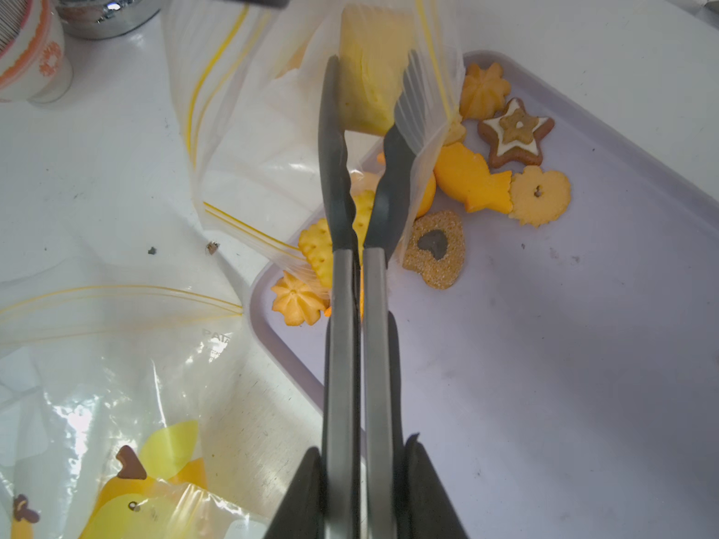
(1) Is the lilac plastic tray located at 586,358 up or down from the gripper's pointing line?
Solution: Down.
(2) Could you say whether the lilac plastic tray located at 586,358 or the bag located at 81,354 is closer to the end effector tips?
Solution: The lilac plastic tray.
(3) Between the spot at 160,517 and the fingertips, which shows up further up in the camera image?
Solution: The fingertips.
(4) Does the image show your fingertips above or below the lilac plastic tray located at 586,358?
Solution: Below.
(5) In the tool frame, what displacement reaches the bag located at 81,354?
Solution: Left 19.7 cm, then down 6.3 cm, then forward 12.6 cm.
